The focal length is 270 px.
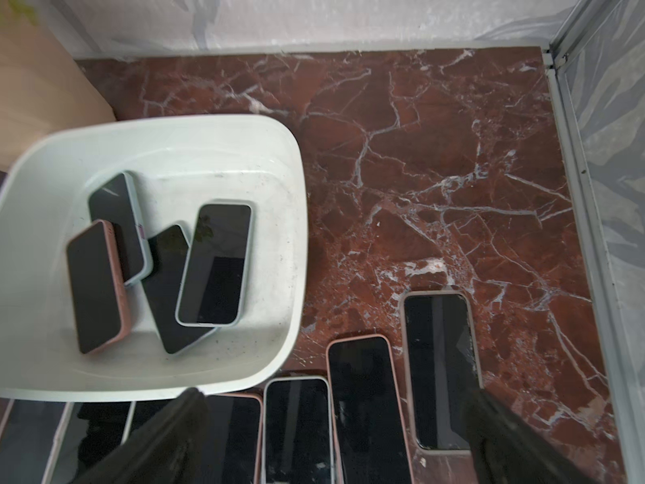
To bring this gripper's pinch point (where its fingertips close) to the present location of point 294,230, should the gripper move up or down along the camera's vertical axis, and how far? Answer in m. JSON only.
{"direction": "up", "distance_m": 0.065}

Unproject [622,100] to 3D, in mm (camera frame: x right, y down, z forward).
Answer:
(395, -173, 339)

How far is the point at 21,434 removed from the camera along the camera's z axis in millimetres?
324

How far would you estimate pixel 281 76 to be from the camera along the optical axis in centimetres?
44.1

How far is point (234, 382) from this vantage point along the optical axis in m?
0.25

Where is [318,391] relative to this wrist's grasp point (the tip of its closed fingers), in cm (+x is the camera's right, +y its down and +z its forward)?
(-0.9, 10.3, 20.6)

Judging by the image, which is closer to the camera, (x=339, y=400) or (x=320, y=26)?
(x=339, y=400)

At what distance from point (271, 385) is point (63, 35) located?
658 millimetres

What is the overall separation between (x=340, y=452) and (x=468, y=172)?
0.35 m

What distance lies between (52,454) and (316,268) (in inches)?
13.72

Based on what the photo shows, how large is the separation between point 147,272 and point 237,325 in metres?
0.13

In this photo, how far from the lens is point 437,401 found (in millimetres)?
285

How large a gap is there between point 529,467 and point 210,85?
53.5cm

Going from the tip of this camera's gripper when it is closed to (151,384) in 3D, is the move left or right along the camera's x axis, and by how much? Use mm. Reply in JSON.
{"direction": "left", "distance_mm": 170}

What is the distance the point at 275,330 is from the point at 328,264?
0.321 ft

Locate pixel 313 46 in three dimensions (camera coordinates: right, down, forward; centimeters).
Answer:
(-1.3, -30.0, 45.3)

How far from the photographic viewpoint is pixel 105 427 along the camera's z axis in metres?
0.32

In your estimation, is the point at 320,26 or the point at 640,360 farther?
the point at 320,26

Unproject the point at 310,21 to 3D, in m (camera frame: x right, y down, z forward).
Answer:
(-0.018, -0.330, 0.442)

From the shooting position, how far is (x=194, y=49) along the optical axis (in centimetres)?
48.9

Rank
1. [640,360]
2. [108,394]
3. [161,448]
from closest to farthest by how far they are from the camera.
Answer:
1. [161,448]
2. [108,394]
3. [640,360]

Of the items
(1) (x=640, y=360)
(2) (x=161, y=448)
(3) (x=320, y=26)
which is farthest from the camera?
(3) (x=320, y=26)

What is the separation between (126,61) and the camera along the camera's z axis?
48.5 centimetres

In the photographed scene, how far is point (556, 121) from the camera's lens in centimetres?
36.6

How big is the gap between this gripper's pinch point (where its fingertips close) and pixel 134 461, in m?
0.06

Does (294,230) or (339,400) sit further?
(294,230)

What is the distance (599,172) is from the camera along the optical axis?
36.8cm
